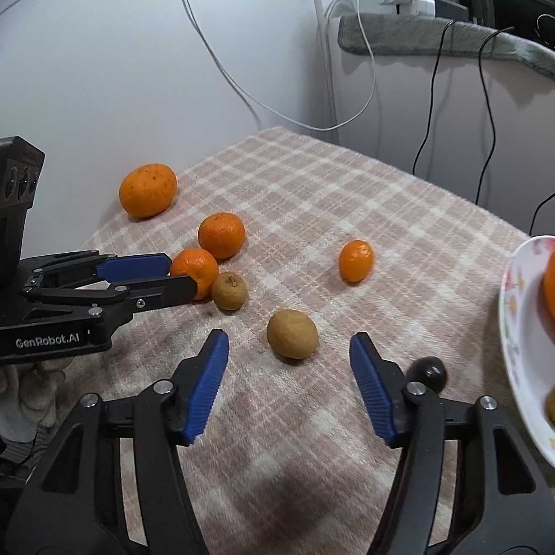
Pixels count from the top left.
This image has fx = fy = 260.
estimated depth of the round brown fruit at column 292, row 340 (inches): 5.4
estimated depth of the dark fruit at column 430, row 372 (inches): 4.3
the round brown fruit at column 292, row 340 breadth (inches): 1.1
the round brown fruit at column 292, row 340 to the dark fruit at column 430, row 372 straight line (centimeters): 7.5
